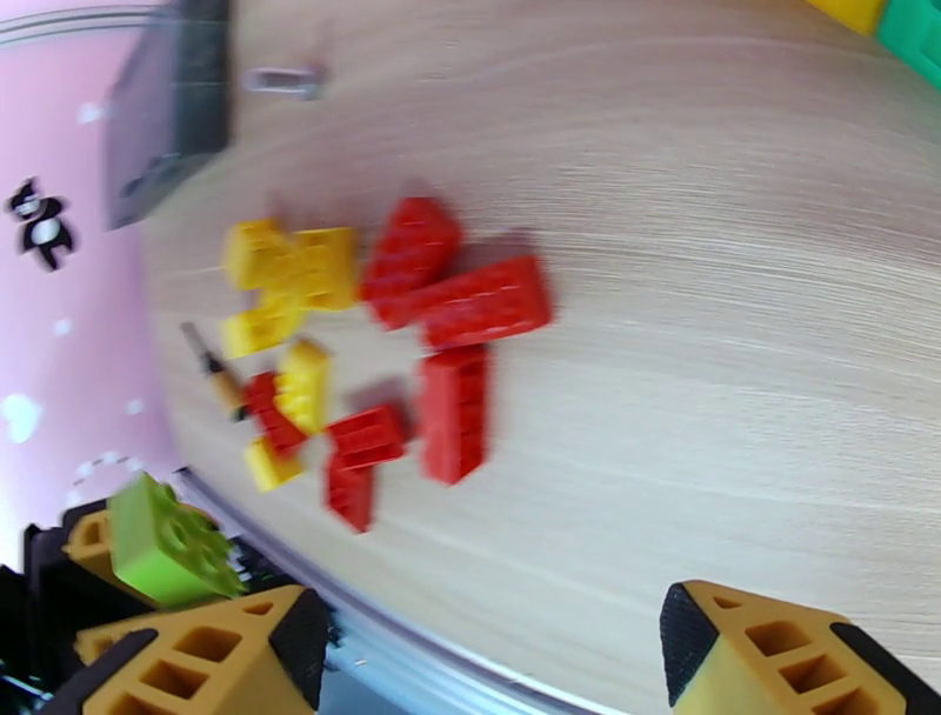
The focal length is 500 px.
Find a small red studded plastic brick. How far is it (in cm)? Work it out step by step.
Pixel: (367, 438)
Opposite edges: (360, 414), (377, 463)
Size in the image = √((377 − 360)² + (463 − 414)²) = 52 px
Physical size ≈ 3.1 cm
Depth = focal length × physical size ÷ size in the image = 500 × 3.1 ÷ 52 = 29.8 cm
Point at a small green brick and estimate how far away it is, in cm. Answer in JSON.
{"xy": [168, 554], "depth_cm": 10.6}
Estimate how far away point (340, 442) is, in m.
0.303
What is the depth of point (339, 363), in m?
0.317
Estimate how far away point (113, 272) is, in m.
0.534
